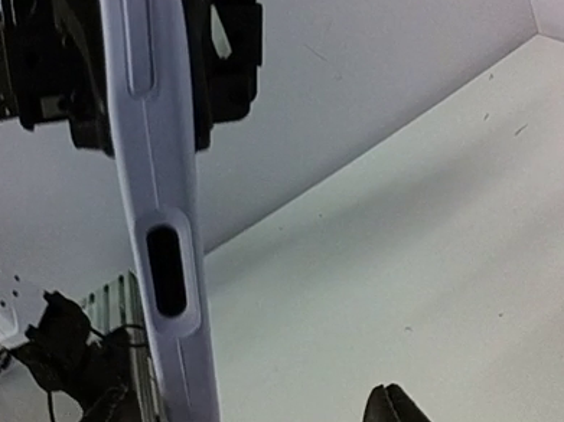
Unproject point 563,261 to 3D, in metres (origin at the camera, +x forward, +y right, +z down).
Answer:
(0.408, 0.259, 0.051)

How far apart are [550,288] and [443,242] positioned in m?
0.132

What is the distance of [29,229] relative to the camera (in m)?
0.624

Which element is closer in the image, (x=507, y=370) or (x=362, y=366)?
(x=507, y=370)

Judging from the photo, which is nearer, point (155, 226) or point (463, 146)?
point (155, 226)

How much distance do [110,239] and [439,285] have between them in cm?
44.2

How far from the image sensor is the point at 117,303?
0.665m

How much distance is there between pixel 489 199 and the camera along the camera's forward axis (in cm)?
51.1

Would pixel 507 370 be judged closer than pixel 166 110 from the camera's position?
No

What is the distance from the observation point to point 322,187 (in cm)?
67.8

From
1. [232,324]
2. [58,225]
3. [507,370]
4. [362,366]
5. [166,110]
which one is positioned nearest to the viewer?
[166,110]

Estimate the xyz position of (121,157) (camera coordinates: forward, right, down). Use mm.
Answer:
(72, -24, -8)

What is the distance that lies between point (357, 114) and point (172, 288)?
2.039 feet

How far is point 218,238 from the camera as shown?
0.705 meters

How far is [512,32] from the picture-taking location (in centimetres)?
69.0

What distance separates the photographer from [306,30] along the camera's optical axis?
599 millimetres

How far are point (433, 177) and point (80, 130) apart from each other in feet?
1.593

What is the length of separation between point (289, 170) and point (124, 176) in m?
0.615

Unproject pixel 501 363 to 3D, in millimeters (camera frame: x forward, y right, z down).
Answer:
(374, 181, 129)

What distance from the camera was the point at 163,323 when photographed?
0.285ft

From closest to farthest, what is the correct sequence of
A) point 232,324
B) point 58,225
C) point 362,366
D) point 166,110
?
point 166,110
point 362,366
point 232,324
point 58,225

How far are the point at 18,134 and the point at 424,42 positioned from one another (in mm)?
564

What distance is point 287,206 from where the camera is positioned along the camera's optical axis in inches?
27.04
